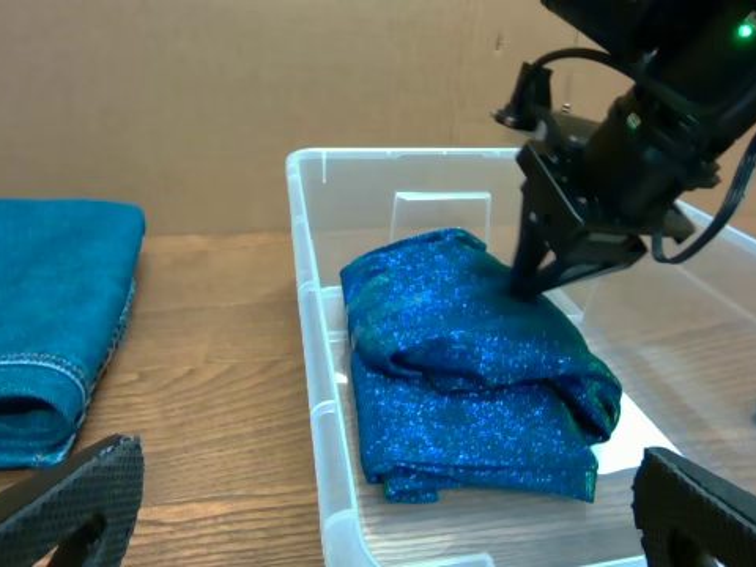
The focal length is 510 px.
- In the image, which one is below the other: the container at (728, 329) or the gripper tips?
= the gripper tips
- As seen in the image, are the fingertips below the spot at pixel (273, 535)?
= no
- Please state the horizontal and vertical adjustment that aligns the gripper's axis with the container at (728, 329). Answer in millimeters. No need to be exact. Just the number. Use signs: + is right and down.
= (223, 100)
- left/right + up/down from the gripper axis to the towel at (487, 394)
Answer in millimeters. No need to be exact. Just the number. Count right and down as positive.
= (58, 113)
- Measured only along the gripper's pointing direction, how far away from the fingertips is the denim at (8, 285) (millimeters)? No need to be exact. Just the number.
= 259
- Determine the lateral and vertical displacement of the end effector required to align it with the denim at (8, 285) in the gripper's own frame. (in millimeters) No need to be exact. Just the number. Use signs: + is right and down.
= (-275, 90)
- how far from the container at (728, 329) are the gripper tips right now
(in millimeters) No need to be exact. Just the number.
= 324
